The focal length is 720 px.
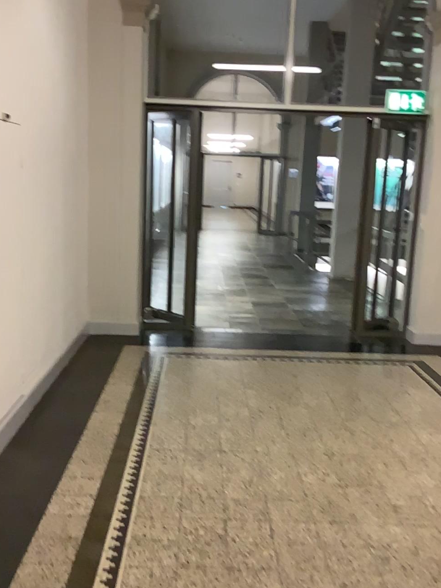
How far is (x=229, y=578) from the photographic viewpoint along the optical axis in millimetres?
2743

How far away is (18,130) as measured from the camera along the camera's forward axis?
3.95 m

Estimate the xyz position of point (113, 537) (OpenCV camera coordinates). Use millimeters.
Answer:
(-445, 1022, 3013)

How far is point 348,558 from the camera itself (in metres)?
2.93

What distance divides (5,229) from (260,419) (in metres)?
1.93

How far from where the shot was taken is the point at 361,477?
12.3 ft

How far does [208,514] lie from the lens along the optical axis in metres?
3.25

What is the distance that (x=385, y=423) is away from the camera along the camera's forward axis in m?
4.58

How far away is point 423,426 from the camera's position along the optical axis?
4546mm

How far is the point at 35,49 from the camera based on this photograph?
428 cm

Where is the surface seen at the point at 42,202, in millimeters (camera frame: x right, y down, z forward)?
(-1144, -591, 4658)

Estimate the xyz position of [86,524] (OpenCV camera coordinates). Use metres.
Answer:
(-0.58, 0.99, 3.10)

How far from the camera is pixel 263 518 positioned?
10.6 ft
